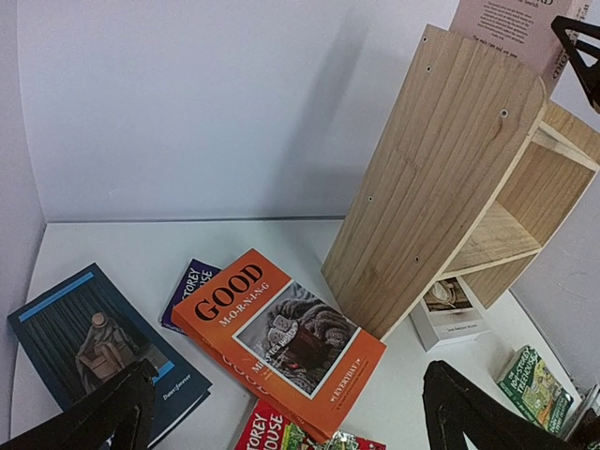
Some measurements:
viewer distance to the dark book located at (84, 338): 34.9 cm
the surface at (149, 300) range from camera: 47.4 cm
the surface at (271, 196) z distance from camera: 70.8 cm
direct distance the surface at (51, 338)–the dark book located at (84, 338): 5.2 cm
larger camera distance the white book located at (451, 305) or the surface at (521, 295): the surface at (521, 295)
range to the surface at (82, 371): 31.5 cm
